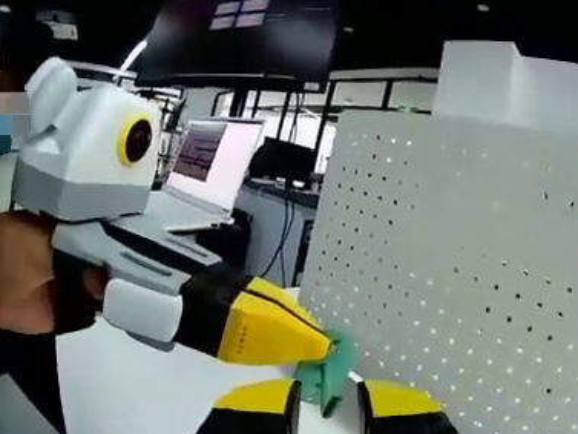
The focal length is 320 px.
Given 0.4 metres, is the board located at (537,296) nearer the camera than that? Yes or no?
Yes.
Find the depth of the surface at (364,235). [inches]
~16.7 inches.
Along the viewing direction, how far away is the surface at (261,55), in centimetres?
~63.2 centimetres.
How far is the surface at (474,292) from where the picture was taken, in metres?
~0.295 metres.
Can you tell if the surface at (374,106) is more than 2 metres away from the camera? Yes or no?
Yes.
